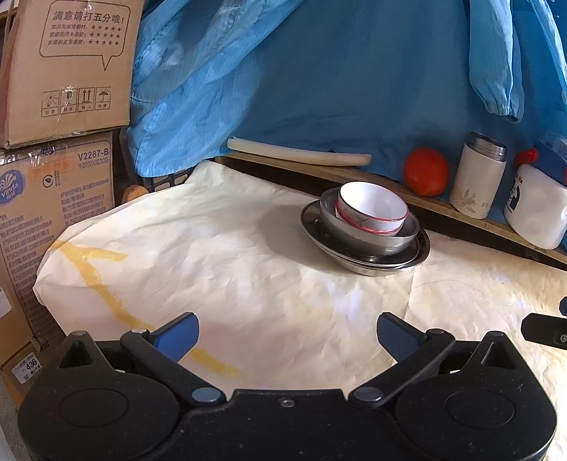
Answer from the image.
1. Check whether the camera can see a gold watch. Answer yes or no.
no
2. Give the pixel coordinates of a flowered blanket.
no flowered blanket in this image
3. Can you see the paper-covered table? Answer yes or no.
yes
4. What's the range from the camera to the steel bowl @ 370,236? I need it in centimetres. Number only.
27.6
